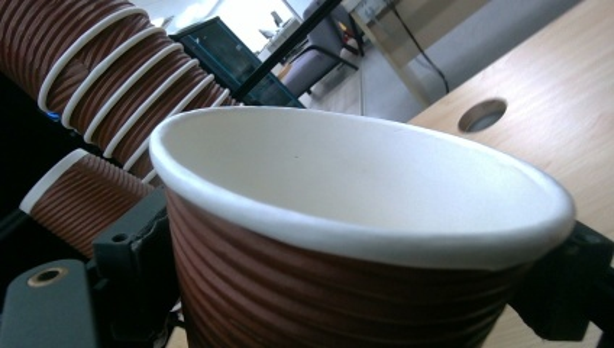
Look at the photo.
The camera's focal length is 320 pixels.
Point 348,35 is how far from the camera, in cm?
356.0 centimetres

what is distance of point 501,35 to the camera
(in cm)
170.0 centimetres

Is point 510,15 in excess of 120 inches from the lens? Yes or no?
No

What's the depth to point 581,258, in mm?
63 millimetres

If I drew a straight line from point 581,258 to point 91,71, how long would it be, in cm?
21.0 centimetres

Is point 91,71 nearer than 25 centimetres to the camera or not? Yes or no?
Yes

